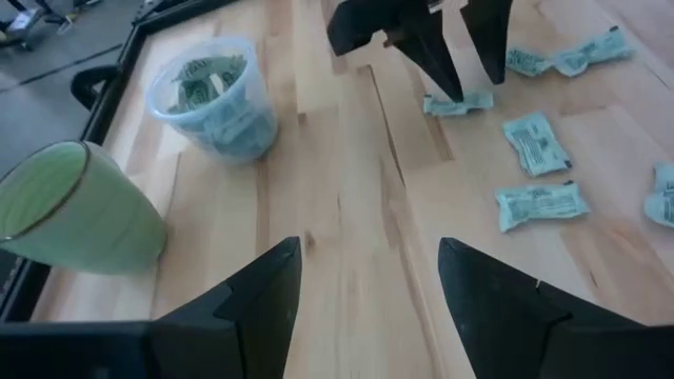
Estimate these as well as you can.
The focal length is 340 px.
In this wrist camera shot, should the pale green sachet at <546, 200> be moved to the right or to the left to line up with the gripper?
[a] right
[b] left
b
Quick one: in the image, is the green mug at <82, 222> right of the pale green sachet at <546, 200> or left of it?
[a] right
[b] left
b
